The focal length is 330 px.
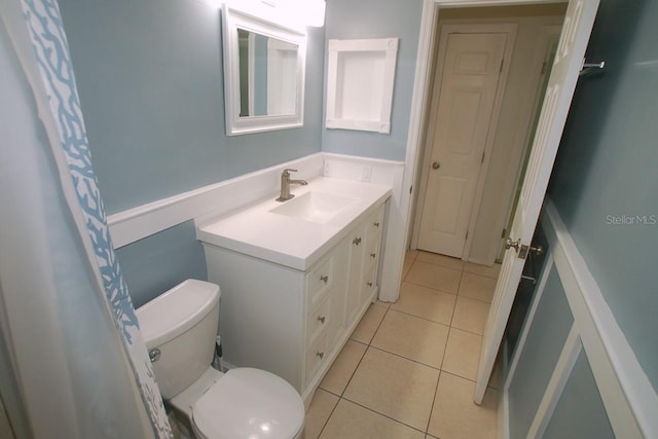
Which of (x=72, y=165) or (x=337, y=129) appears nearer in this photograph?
(x=72, y=165)

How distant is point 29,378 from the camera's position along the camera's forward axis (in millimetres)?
684

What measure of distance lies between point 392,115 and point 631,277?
62.4 inches

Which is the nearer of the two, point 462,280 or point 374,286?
point 374,286

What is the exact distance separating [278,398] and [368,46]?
193cm

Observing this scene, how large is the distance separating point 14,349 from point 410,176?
196 cm

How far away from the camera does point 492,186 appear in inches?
114

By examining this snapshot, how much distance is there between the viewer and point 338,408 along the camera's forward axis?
1.61 meters

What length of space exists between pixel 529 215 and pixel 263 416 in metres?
1.21

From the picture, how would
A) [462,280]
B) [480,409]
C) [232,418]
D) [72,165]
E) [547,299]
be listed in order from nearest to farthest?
1. [72,165]
2. [232,418]
3. [547,299]
4. [480,409]
5. [462,280]

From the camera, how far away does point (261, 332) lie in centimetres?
144

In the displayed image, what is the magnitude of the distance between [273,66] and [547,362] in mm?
1759

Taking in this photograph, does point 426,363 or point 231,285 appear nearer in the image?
point 231,285

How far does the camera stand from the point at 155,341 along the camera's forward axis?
39.4 inches

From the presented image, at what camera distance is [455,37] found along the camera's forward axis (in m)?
2.64

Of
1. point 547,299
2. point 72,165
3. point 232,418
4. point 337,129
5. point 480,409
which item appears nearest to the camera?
point 72,165

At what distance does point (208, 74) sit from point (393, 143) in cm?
120

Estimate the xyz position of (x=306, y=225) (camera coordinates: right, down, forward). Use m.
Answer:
(-0.10, 0.03, 1.48)

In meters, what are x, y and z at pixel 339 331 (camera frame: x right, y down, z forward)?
(0.06, 0.64, 1.86)

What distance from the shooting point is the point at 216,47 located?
1.37 metres

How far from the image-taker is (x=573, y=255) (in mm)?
1061

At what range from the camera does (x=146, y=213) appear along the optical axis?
1175 mm

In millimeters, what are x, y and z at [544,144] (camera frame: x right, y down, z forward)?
(800, -279, 1213)
